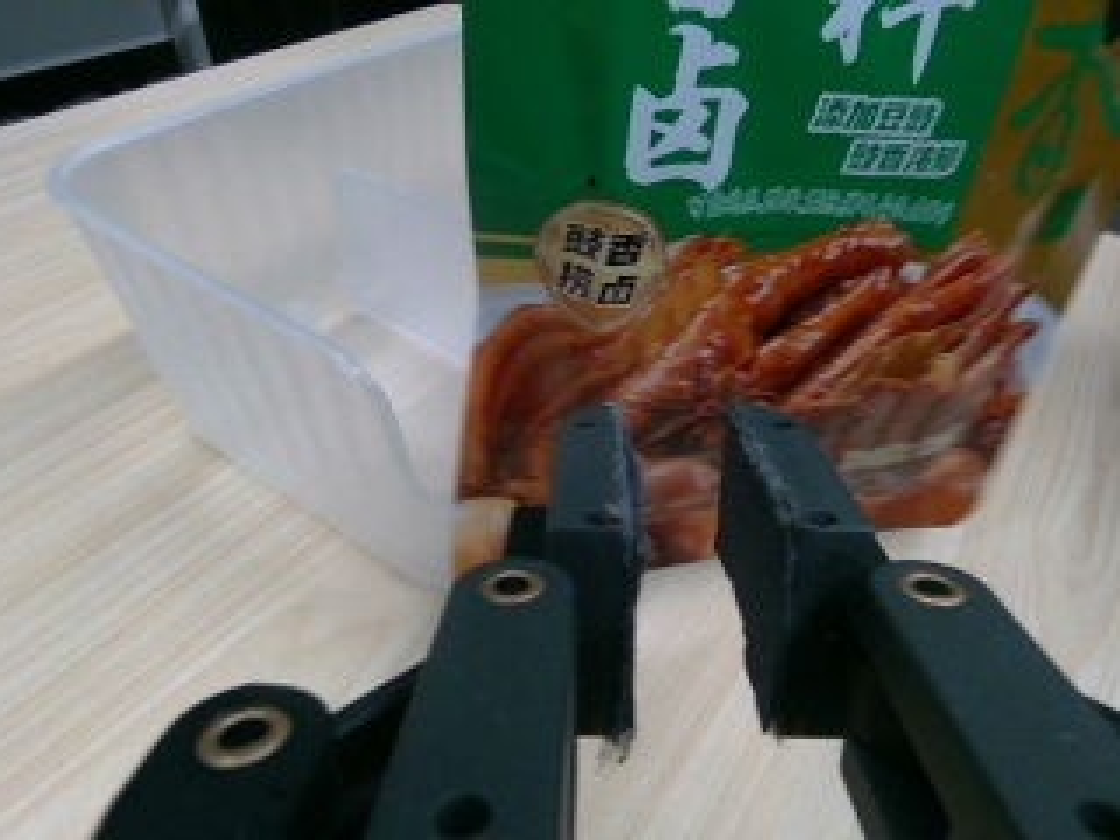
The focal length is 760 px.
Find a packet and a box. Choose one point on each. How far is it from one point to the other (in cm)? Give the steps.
Packet: at (796, 187), depth ~ 15.3 cm
Box: at (271, 211), depth ~ 25.1 cm
Gap across the image ~ 15.2 cm
Depth gap = 25.1 - 15.3 = 9.8 cm
Distance = sqrt(gap across the image**2 + depth gap**2) = sqrt(15.2**2 + 9.8**2) = 18.1 cm
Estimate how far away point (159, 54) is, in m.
1.61
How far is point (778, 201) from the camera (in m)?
0.15
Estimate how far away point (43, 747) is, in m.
0.18
